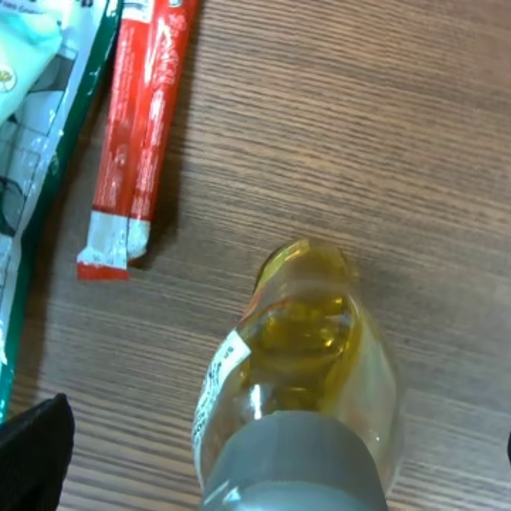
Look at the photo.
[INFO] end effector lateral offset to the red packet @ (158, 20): Left by 0.057 m.
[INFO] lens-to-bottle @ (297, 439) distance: 0.080 m.
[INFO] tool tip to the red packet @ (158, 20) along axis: 0.146 m.
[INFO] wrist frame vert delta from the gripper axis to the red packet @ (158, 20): Up by 0.081 m.
